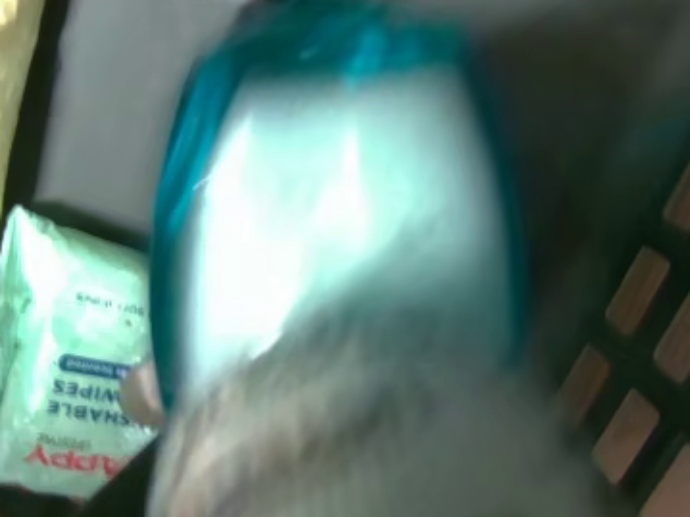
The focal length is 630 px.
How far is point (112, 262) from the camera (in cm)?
17.9
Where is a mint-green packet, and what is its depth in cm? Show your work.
Pixel: (70, 331)
Edge pixels: (41, 491), (101, 240)
Apparent size = √((101 − 41)² + (491 − 240)²) = 258 px
Physical size ≈ 7.5 cm
Distance = focal length × physical size ÷ apparent size = 630 × 7.5 ÷ 258 = 18.3 cm
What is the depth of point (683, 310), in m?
0.173
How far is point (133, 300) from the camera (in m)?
0.177
